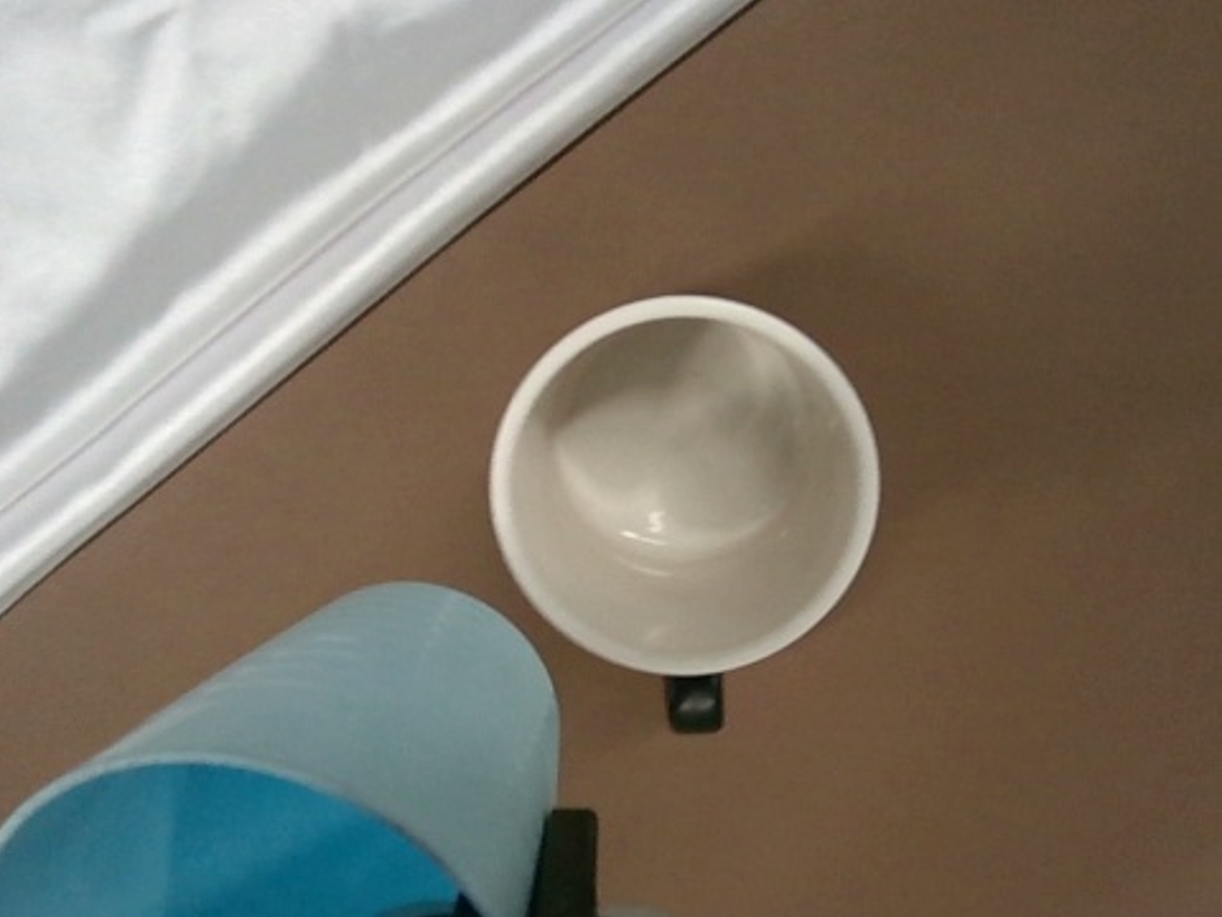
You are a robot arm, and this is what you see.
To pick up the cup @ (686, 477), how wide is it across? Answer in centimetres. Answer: About 9.2 centimetres
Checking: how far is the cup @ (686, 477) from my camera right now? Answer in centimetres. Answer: About 32.5 centimetres
